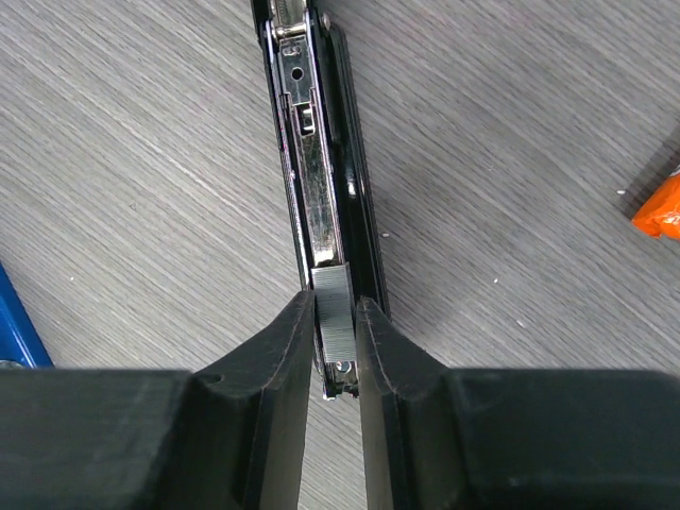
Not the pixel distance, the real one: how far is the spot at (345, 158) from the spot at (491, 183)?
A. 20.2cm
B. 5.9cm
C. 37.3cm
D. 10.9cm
B.
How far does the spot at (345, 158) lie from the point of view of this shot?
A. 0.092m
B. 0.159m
B.
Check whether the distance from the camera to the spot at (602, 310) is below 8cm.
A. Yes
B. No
B.
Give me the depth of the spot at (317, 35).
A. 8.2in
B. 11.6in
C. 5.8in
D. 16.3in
C.
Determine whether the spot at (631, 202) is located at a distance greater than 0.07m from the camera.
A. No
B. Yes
B.
